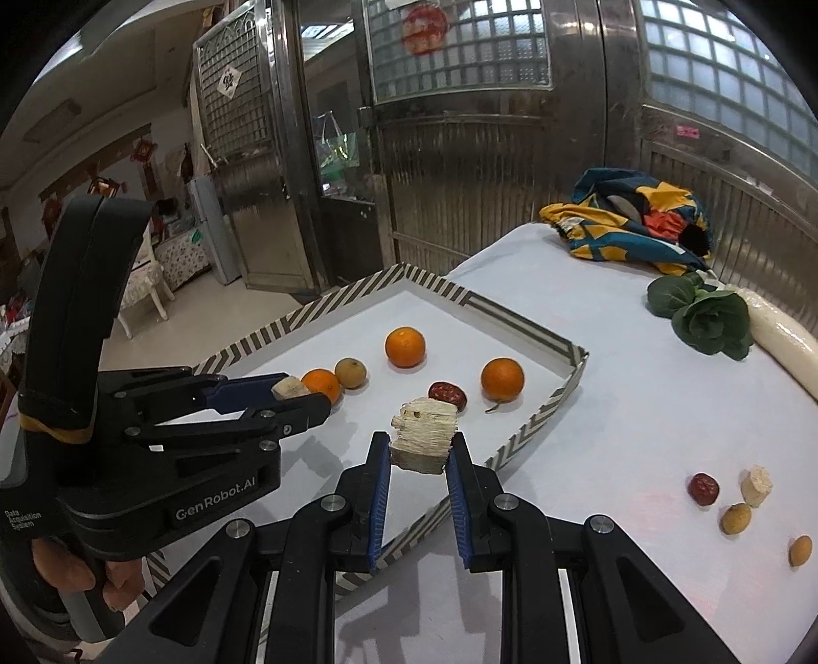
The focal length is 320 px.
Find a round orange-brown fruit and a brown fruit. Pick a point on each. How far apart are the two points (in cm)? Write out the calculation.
Round orange-brown fruit: at (404, 347), depth ≈ 25.3 cm
Brown fruit: at (350, 372), depth ≈ 24.1 cm
Difference in the image plane ≈ 4.6 cm
Depth difference = 25.3 − 24.1 = 1.2 cm
Distance = √(difference in the image plane² + depth difference²) = √(4.6² + 1.2²) = 4.8 cm
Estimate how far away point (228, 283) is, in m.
2.439
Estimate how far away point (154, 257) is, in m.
2.145
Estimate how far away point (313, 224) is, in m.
1.740
